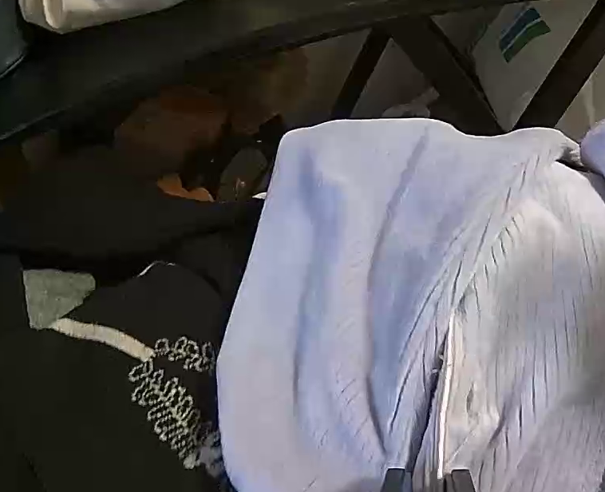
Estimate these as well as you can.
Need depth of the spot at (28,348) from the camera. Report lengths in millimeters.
237

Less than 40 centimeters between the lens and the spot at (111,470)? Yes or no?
yes

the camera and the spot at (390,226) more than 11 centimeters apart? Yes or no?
yes

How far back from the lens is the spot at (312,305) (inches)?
8.5

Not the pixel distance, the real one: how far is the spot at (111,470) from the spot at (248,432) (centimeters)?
5.7

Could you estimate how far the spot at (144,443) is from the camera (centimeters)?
20.6

